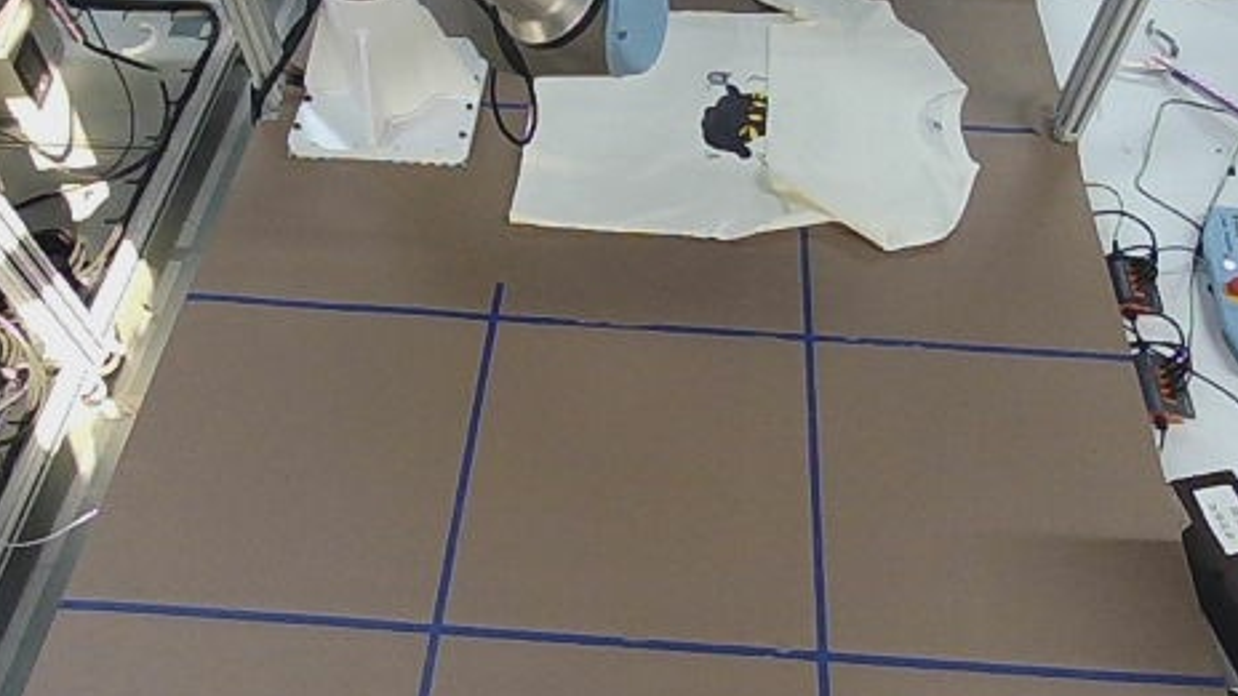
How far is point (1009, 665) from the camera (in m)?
1.004
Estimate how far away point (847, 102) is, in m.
1.488
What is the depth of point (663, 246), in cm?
132.1
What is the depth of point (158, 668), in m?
1.002
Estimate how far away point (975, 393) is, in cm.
119.1
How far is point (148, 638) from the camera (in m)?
1.016
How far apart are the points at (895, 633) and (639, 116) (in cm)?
82.5
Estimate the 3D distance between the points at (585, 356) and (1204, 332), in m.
0.865
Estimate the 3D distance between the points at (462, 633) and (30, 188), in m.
1.998
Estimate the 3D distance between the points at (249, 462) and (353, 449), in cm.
11.8
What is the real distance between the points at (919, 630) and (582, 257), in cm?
62.1
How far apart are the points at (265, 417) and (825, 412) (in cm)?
66.7
